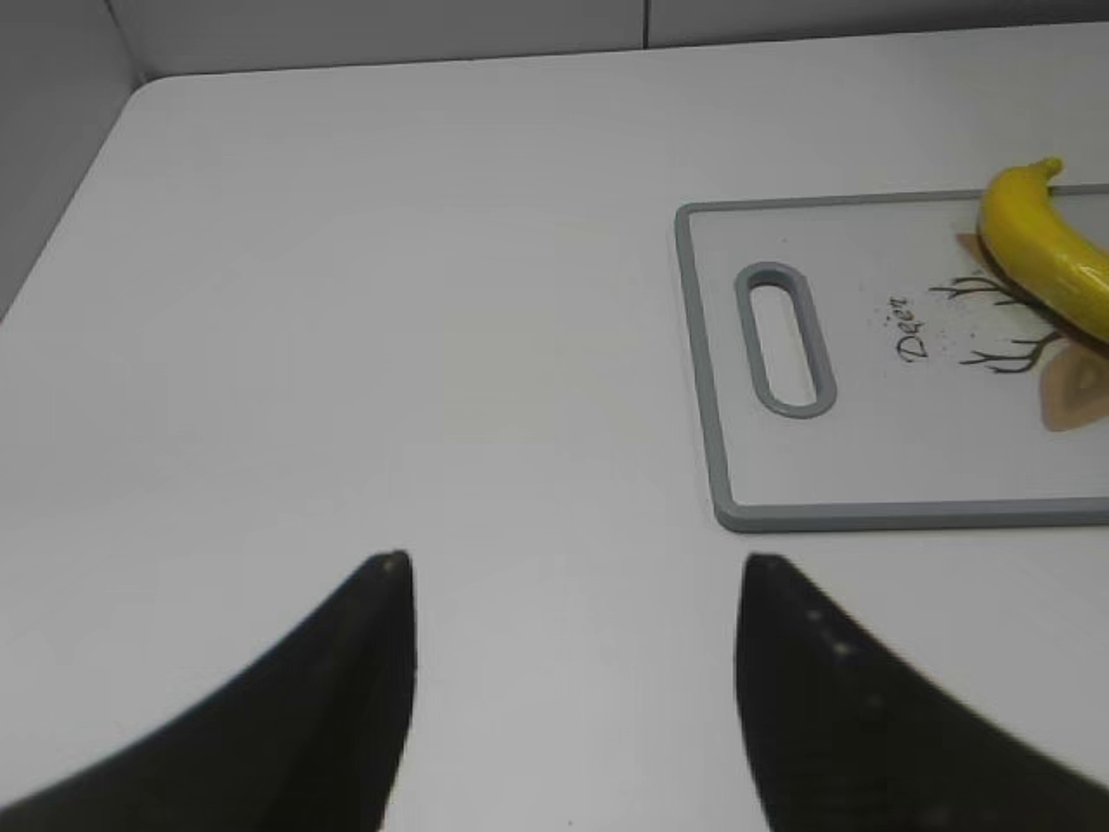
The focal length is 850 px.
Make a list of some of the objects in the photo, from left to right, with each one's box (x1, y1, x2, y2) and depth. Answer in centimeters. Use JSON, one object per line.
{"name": "white cutting board", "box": [676, 192, 1109, 530], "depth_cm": 41.3}
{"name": "yellow banana", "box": [979, 158, 1109, 341], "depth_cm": 45.3}

